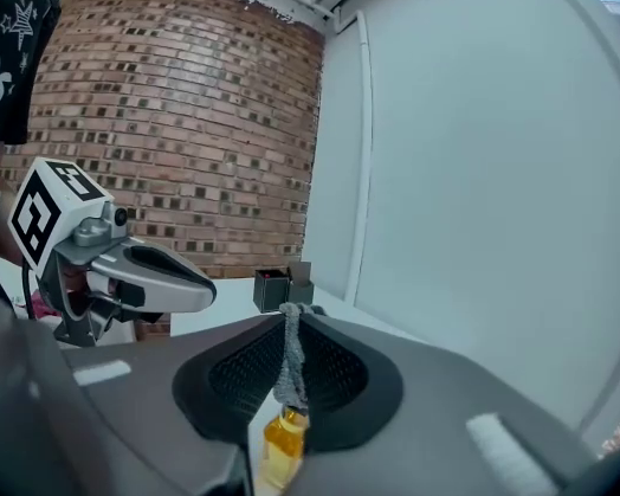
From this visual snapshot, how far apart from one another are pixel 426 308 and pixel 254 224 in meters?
0.748

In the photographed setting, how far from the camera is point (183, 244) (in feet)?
2.129

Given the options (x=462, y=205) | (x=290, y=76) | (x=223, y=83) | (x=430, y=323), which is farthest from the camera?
(x=290, y=76)

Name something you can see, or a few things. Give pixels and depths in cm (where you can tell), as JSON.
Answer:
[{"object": "small yellow bottle", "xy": [285, 442]}, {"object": "thin grey cloth", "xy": [295, 369], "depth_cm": 10.3}]

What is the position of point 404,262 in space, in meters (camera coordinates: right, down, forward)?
(0.293, 0.048, 0.528)

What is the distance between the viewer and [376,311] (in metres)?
0.602

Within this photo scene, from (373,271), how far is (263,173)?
64.6cm

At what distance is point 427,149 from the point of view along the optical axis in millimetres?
441

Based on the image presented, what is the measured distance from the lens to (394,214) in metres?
0.554

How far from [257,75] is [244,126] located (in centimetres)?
31.0

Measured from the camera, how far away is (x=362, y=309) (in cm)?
65.5

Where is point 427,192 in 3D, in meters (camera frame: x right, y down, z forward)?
(0.348, -0.155, 0.458)

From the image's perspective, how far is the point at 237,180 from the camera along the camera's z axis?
0.719 m

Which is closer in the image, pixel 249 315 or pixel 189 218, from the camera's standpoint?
pixel 249 315

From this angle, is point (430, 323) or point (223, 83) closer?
point (430, 323)

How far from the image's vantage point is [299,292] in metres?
0.547

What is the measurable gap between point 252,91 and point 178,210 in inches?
26.10

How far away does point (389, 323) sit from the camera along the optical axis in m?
0.553
